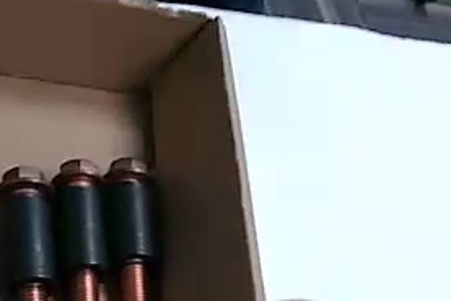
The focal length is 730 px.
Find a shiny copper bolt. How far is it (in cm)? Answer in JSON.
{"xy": [75, 202], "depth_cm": 29.5}
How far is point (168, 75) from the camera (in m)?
0.350
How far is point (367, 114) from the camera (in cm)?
40.3
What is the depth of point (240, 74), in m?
0.388
